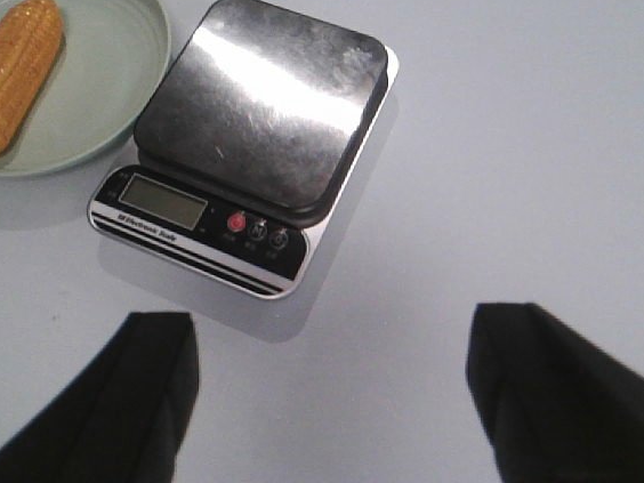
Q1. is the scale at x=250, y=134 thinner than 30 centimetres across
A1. Yes

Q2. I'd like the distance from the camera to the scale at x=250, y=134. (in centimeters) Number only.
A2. 36.6

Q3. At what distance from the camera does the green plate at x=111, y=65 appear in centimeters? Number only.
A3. 42.9

